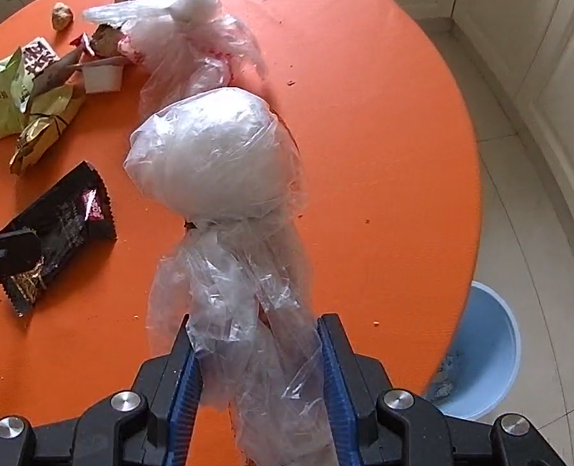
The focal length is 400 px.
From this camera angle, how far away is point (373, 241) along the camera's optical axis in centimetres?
20.2

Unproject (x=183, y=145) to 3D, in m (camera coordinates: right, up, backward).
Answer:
(-0.028, 0.023, -0.101)

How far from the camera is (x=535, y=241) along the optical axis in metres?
0.923

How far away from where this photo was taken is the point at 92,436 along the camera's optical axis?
0.063 metres

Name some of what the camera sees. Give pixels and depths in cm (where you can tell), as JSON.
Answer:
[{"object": "clear plastic bag", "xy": [230, 211]}, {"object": "light blue bin", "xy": [484, 346], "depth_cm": 70.1}, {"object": "round orange desk", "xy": [382, 108], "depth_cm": 23.6}]

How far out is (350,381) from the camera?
8.8 centimetres

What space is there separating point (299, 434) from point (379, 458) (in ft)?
0.139

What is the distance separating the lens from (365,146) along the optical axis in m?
0.226

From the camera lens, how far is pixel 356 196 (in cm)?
21.3

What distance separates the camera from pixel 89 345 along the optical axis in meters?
0.190

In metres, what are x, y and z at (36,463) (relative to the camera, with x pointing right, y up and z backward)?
(-0.050, -0.048, -0.058)

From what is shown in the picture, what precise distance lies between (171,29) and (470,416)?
2.227 ft

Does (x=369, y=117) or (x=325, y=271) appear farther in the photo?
(x=369, y=117)

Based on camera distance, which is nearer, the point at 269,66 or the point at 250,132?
the point at 250,132

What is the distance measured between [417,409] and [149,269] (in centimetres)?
16.7

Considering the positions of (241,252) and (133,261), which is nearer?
(241,252)

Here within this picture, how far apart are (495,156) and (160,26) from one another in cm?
107.5

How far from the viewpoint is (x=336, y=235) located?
0.205m
